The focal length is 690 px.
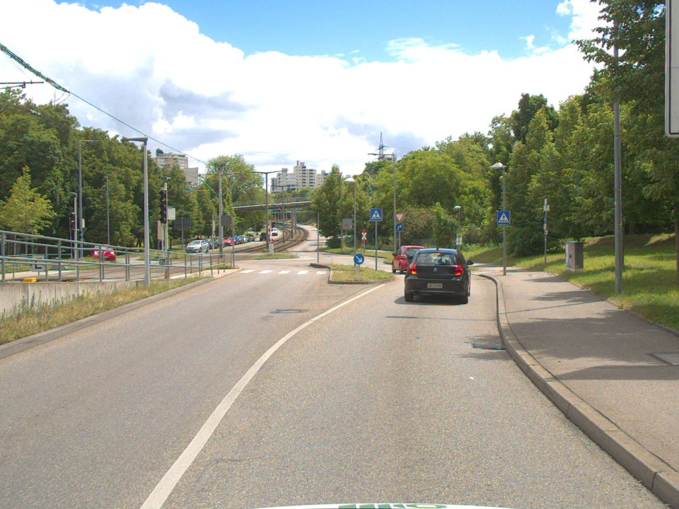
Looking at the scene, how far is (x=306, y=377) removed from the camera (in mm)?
8095

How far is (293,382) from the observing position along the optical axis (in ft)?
25.3

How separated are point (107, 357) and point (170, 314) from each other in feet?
17.8

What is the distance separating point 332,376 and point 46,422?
3226 mm

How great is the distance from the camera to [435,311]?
1596 cm

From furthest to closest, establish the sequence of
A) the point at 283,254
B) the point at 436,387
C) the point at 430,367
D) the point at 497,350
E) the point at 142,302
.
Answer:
1. the point at 283,254
2. the point at 142,302
3. the point at 497,350
4. the point at 430,367
5. the point at 436,387

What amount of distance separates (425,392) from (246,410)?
198 cm

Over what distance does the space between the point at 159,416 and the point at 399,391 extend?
249 cm

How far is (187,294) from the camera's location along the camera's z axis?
67.4 feet

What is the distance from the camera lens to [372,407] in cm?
672

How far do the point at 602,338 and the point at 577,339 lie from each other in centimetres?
43

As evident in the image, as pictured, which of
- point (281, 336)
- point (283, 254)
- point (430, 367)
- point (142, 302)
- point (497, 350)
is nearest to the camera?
point (430, 367)

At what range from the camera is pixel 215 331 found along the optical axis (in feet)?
40.3

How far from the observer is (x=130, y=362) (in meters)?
9.06

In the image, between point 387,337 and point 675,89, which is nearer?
point 675,89

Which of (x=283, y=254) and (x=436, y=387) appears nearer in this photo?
(x=436, y=387)

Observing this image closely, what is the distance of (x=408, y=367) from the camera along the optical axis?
8743 millimetres

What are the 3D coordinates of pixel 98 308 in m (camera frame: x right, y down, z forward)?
(-4.95, 1.06, 14.23)

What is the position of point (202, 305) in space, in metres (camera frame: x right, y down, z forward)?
(-3.40, 1.21, 17.17)

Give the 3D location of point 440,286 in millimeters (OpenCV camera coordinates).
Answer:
(2593, 771, 17568)

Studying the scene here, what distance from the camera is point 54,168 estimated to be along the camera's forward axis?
65.0 m

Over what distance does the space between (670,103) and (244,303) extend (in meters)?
11.5

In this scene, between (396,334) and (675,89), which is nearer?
(675,89)
